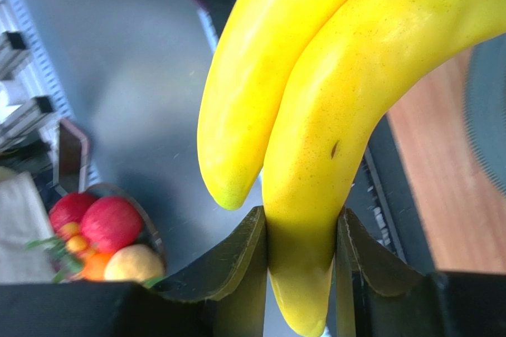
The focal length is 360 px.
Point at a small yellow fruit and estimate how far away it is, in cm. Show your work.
Location: (135, 264)
Endpoints: (107, 263), (161, 263)
Span in pixels = 161 − 107 = 54 px
Actual span ≈ 7.7 cm
Depth = focal length × actual span / span in pixels = 360 × 7.7 / 54 = 51.3 cm
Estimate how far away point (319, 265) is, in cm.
13.7
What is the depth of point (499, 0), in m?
0.10
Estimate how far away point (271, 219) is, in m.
0.13
